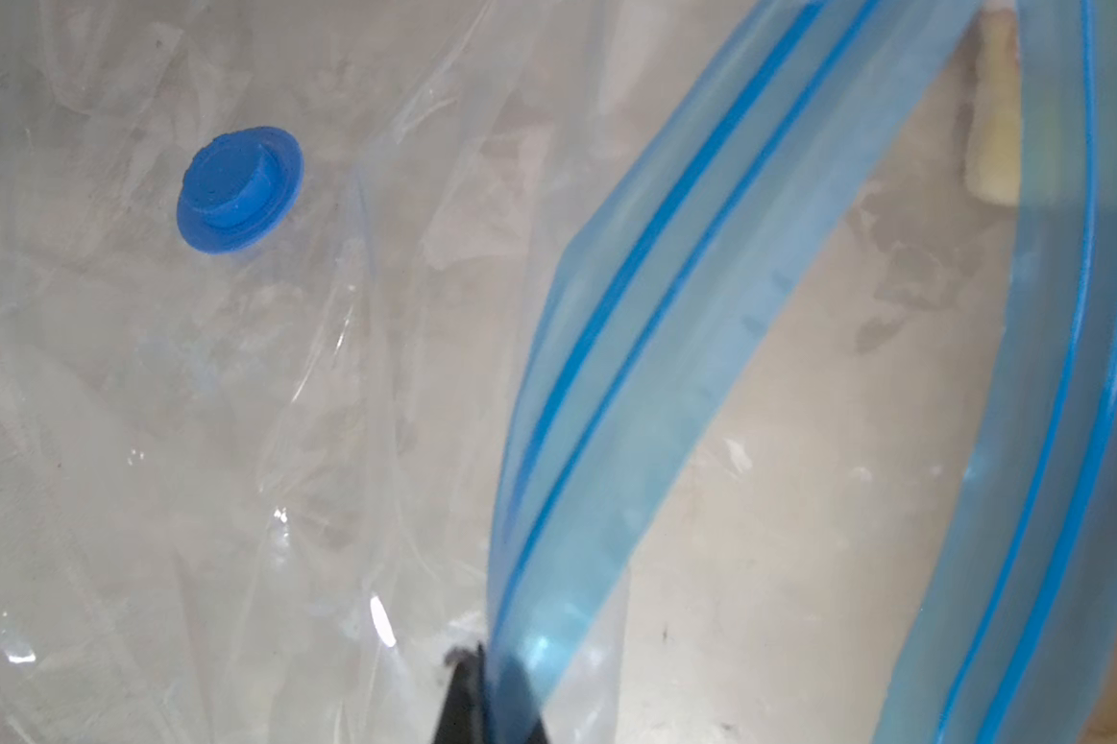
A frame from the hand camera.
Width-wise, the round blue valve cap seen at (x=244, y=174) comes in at 4.6 centimeters.
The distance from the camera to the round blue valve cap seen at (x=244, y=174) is 25.9 centimeters.
